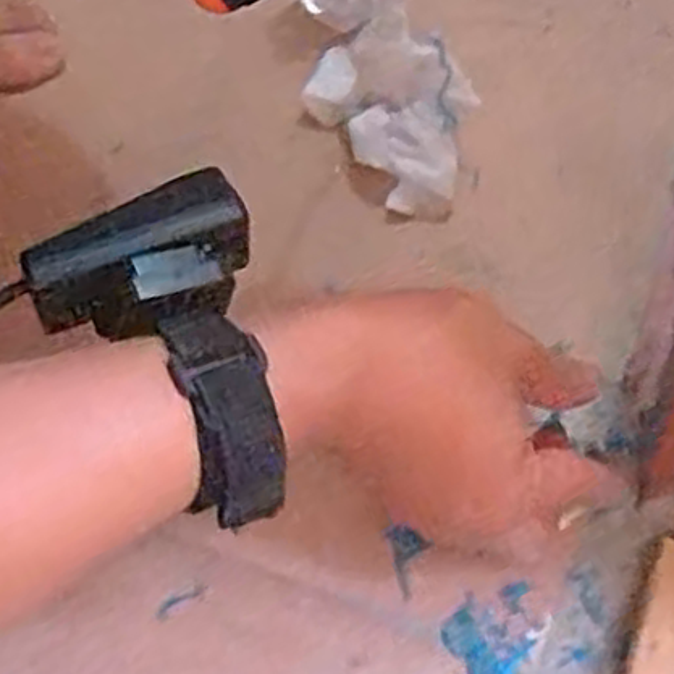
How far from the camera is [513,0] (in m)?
0.629

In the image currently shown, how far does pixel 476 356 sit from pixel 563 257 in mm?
178

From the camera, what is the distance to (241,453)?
0.311 m

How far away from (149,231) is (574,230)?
0.251m

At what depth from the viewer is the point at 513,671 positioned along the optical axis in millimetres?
398

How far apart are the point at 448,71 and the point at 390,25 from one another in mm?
55

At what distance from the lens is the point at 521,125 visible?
555 millimetres

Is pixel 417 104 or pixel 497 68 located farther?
pixel 497 68

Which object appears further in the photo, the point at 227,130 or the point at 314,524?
the point at 227,130

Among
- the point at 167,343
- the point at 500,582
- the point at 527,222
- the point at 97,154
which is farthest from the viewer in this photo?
the point at 97,154

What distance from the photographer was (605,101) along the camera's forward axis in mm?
571

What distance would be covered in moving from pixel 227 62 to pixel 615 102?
225 millimetres

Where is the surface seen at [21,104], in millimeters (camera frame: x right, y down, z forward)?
(-171, -128, 583)

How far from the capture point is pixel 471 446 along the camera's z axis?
342 millimetres

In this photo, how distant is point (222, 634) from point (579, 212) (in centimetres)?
25.5

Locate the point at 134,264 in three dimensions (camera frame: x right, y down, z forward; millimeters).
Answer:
(-60, -23, 327)

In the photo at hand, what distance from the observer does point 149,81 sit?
604 millimetres

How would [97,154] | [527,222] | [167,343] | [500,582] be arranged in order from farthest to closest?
[97,154] → [527,222] → [500,582] → [167,343]

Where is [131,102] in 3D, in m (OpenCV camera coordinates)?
(-0.115, -0.133, 0.594)

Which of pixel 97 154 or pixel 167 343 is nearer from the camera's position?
pixel 167 343

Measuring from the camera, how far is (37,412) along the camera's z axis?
0.289m

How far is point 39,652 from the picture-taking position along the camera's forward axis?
16.10 inches

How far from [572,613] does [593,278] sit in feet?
0.524
